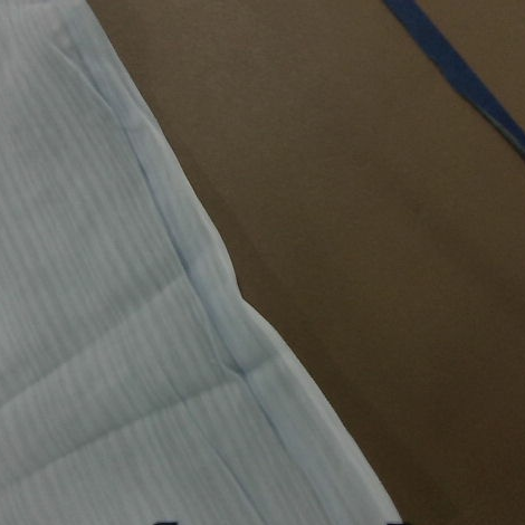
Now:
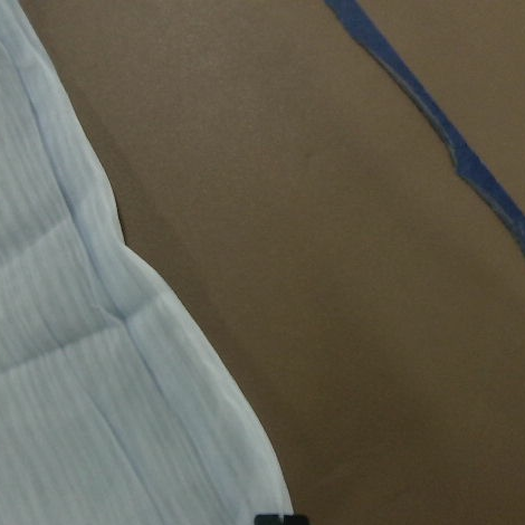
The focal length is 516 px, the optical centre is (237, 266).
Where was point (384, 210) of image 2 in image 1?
[497, 265]
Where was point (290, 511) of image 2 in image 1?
out of view
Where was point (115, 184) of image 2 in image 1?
[227, 242]
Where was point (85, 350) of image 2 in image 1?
[207, 403]
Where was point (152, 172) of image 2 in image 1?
[262, 229]
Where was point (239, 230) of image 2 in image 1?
[352, 286]
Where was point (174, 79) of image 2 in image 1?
[279, 137]
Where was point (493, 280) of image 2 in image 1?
out of view
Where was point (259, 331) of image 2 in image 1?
[378, 385]
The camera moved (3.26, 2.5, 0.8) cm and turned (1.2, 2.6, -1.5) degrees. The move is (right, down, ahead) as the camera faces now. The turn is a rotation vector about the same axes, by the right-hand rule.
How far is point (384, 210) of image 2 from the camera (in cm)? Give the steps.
Same point in image 1: (497, 265)
Lens distortion: small
Corrected for the turn = (497, 265) rotated by (-1.2, -2.6, 1.5) degrees = (468, 282)
Parallax in x = 468 − 384 = 84 px
Pixels from centre = 468 − 237 = 231 px
Depth = (focal length × move right − pixels from centre × move ahead) ÷ parallax = (516 × 3.26 − 231 × 0.8) ÷ 84 = (1682.16 − 184.8) ÷ 84 = 1497.36 ÷ 84 = 17.8 cm
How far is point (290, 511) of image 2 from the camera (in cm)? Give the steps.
Same point in image 1: out of view, so can't triangulate
Depth by eye ≈ 15.8 cm
